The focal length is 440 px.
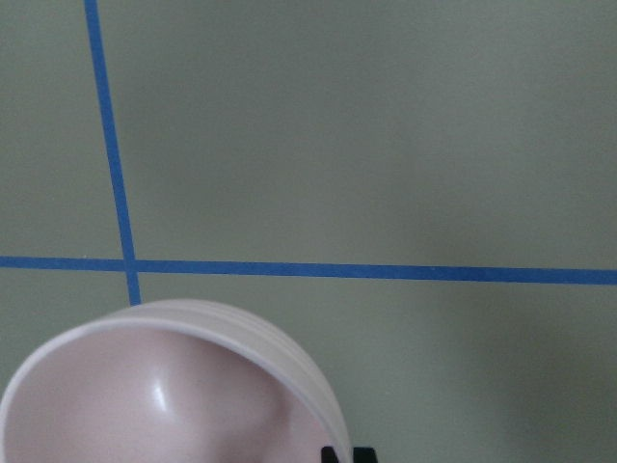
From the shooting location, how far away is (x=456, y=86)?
0.904ft

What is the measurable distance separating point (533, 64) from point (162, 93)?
0.799 feet

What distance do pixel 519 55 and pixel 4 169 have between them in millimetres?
386

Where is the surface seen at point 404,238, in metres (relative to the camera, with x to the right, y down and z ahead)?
(0.065, 0.006, 0.302)

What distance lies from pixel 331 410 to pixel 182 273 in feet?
0.710

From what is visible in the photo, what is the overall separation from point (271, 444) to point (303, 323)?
0.141 meters

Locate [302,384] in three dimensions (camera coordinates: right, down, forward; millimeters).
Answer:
(-2, 53, 154)

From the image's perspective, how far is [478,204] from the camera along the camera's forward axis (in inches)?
11.33

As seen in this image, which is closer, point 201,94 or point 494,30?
point 494,30

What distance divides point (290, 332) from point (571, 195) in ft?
0.691

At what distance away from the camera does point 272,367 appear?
0.149 metres

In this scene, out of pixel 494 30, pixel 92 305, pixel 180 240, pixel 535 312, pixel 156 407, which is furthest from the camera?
pixel 92 305

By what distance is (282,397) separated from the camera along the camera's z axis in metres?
0.190

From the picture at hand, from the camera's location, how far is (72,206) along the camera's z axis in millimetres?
351

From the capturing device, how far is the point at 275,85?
29.8 centimetres

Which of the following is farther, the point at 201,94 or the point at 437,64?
the point at 201,94

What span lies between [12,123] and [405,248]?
31.6cm

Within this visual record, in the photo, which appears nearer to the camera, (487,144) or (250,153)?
(487,144)

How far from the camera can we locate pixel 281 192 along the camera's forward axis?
313 mm

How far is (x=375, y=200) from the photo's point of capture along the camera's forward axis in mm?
301

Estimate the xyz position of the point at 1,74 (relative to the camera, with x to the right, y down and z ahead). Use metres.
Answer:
(-0.236, -0.119, 0.339)

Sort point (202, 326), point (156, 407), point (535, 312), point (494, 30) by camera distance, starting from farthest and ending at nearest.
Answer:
point (535, 312), point (494, 30), point (156, 407), point (202, 326)

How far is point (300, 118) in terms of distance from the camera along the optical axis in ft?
0.983
